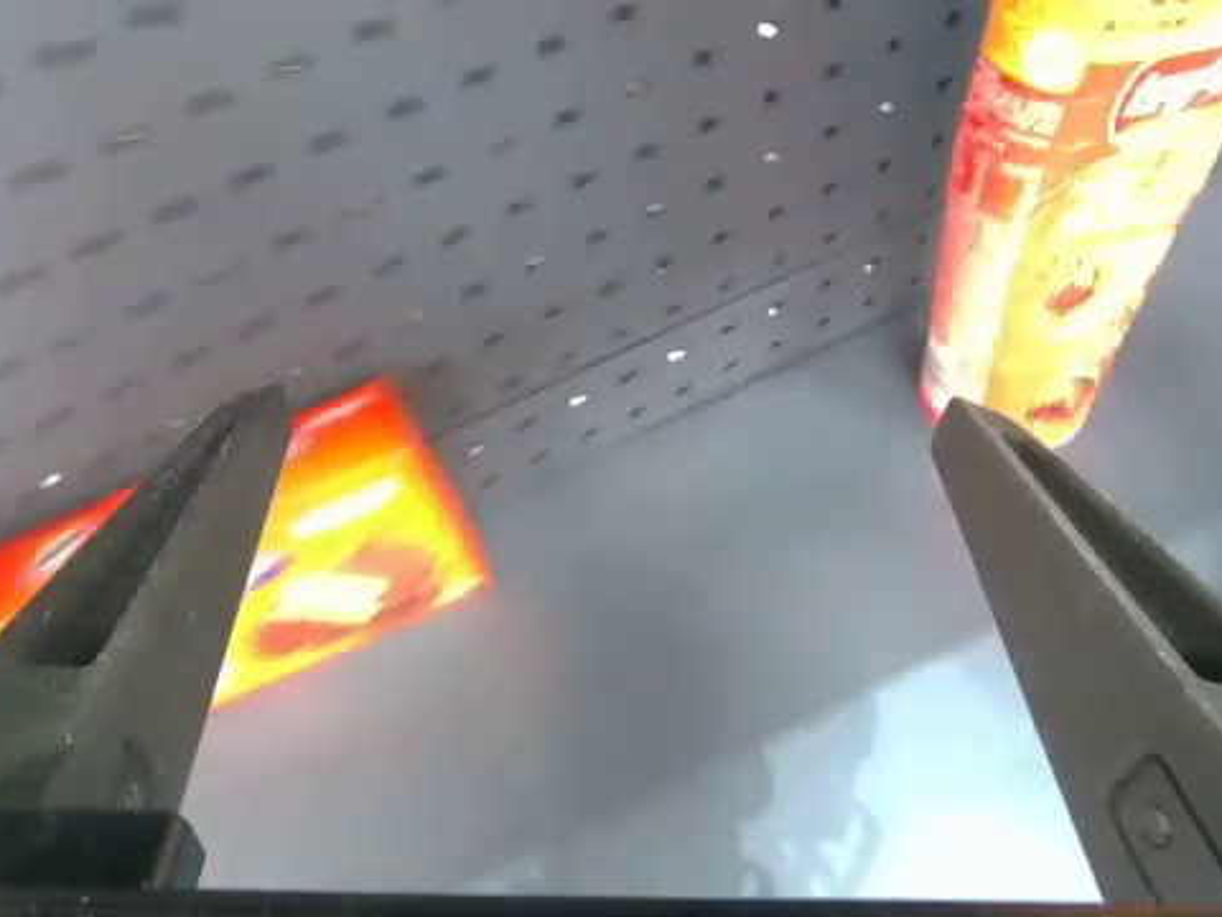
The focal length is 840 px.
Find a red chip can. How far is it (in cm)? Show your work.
Pixel: (1078, 207)
Edge pixels: (951, 168), (1177, 228)
Size in the image = sqrt((1177 - 951)^2 + (228 - 168)^2) = 234 px
Actual size: about 7.2 cm
Depth = focal length * actual size / size in the image = 840 * 7.2 / 234 = 25.8 cm
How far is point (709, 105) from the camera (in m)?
0.299
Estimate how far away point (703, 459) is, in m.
0.389
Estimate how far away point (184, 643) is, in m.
0.093
